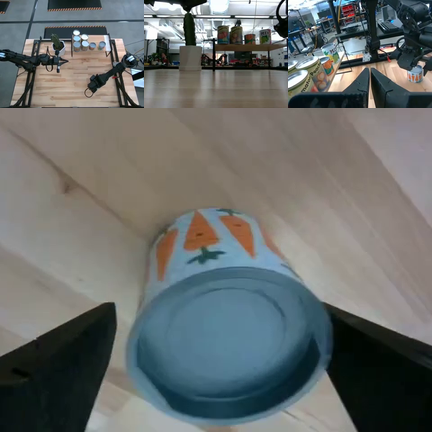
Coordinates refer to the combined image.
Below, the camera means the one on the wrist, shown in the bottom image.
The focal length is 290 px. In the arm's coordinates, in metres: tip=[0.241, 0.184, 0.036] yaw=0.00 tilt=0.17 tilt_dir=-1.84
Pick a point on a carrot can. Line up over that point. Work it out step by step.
Carrot can: pixel (228, 324)
Going straight down, the gripper lands at: (220, 319)
Error right in the picture ≈ 0.002 m
Error up in the picture ≈ 0.006 m
Picture right, in the arm's axes = (cos(yaw), sin(yaw)) = (cos(0.00), sin(0.00)) = (1.000, 0.000)
Picture up, in the arm's axes = (-sin(yaw), cos(yaw)) = (0.000, 1.000)
Move = error right * picture right + error up * picture up = 0.002 * (1.000, 0.000) + 0.006 * (0.000, 1.000) = (0.002, 0.006) m
Goal = tip + move = (0.241, 0.184) + (0.002, 0.006) = (0.243, 0.190) m
Distance to move = sqrt(0.002^2 + 0.006^2) = 0.006 m
Already lined up (within 0.02 m)? 0.006 < 0.02, so yes
